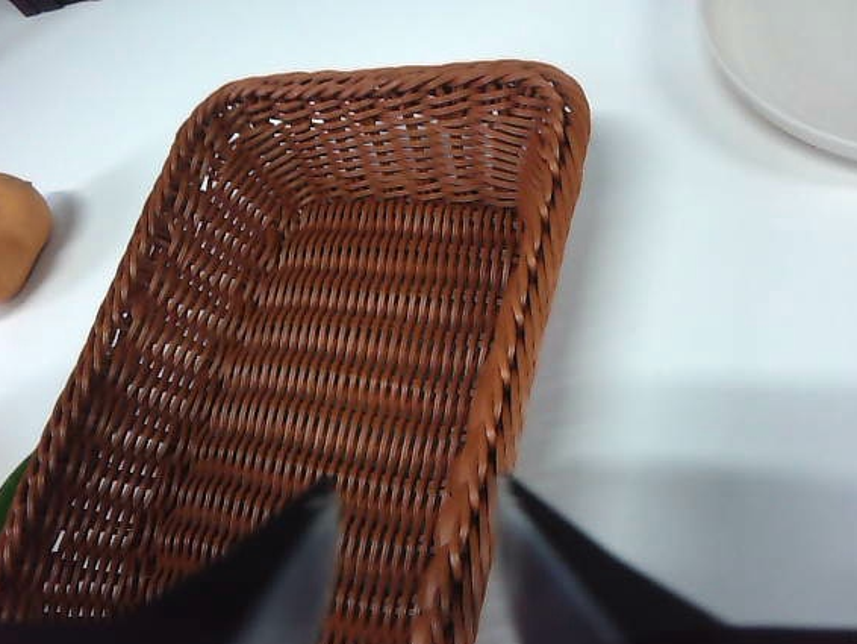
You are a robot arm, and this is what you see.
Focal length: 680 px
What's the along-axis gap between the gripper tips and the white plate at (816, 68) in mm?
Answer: about 211 mm
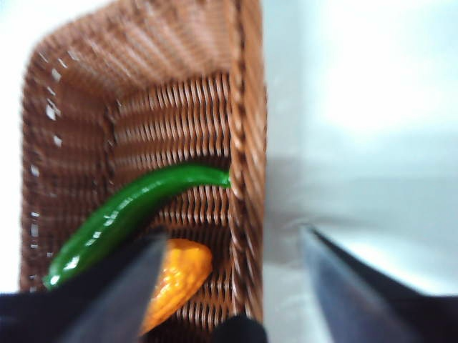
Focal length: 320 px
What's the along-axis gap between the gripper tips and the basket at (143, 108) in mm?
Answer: about 143 mm
